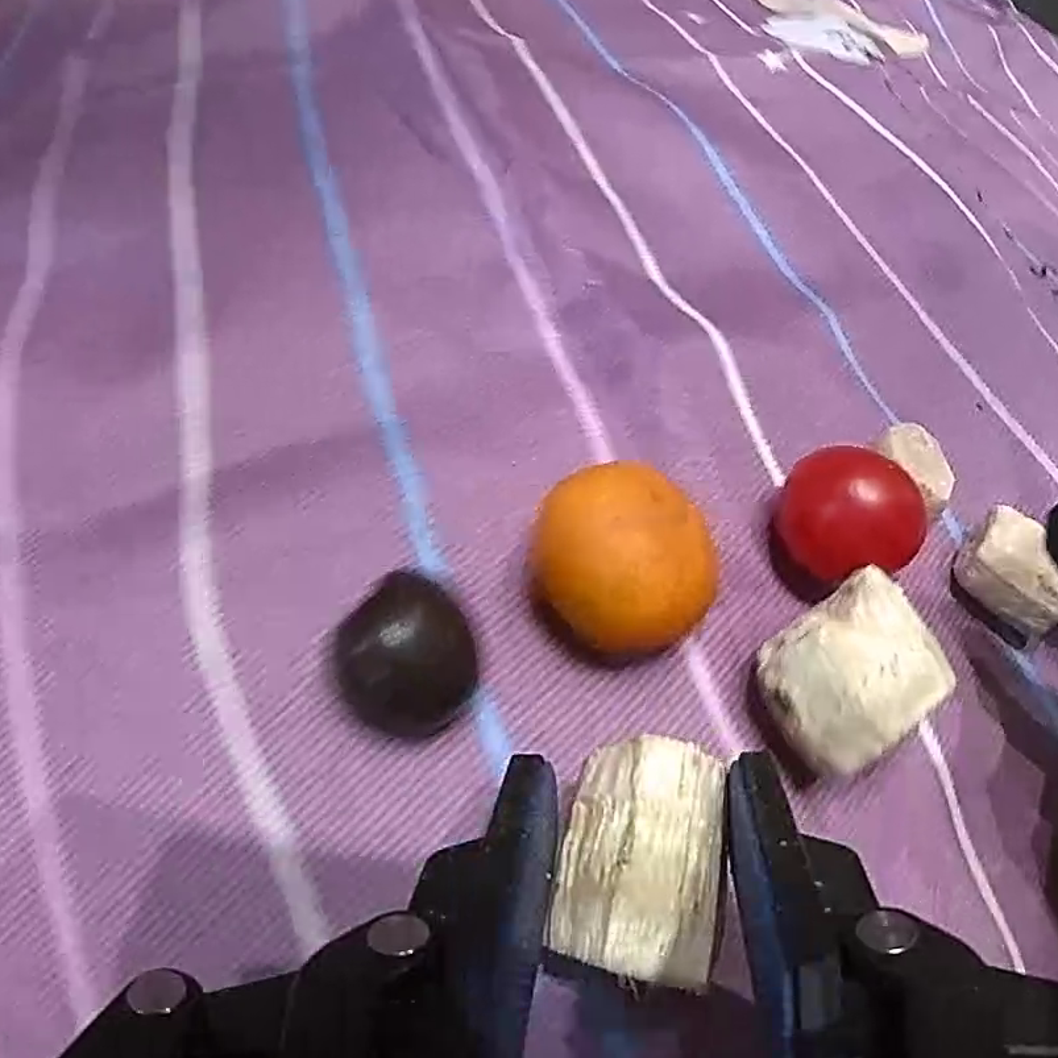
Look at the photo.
To put a marker next to the small dark round fruit @ column 407, row 646 on the side farthest from the red fruit @ column 846, row 503, should it go on the right or left of the small dark round fruit @ column 407, row 646 in the photo?
left
If a cursor that belongs on the red fruit @ column 846, row 503 sat on the small dark round fruit @ column 407, row 646 instead, which way would it be off, right or left?
left
Is the claim 'the purple striped cloth @ column 100, row 289 is not on the left side of the photo' correct?
no
